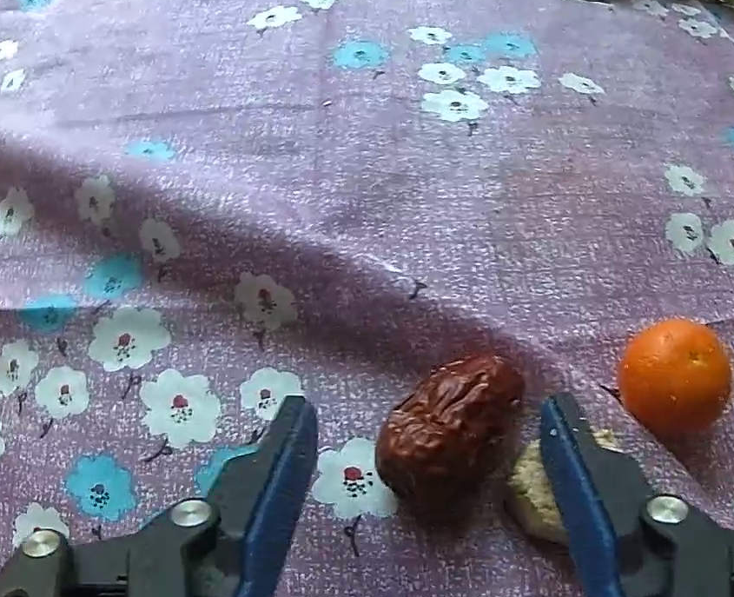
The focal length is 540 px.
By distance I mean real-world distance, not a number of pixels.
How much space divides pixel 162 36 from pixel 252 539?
26.8cm

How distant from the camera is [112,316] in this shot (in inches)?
6.23

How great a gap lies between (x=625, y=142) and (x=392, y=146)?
0.101m

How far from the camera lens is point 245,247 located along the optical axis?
0.508ft

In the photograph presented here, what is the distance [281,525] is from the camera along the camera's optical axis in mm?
88

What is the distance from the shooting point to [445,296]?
0.143 meters

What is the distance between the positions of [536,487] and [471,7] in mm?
254

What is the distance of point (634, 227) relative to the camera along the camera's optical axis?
175mm

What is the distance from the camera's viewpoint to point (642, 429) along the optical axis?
0.125 meters

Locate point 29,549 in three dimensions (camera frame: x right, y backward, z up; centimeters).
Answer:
(-5.7, -6.8, -4.1)

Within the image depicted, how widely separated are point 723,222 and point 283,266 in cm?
16.8

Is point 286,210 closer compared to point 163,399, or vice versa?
point 163,399

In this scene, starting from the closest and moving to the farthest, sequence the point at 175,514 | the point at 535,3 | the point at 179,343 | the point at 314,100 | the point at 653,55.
the point at 175,514
the point at 179,343
the point at 314,100
the point at 653,55
the point at 535,3

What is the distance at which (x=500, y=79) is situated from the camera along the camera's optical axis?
22.4cm

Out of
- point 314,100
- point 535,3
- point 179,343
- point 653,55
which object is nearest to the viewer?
point 179,343

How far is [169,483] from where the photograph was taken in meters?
0.135

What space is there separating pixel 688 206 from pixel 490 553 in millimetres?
151

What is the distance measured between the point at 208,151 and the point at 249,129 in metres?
0.019

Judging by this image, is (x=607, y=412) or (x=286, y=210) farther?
(x=286, y=210)

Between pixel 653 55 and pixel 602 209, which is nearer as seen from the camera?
pixel 602 209

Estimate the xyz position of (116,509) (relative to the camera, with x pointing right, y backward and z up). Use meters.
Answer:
(-0.071, -0.130, -0.059)

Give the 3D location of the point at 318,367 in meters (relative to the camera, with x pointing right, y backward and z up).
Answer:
(-0.014, -0.153, -0.020)

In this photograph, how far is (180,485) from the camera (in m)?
0.135
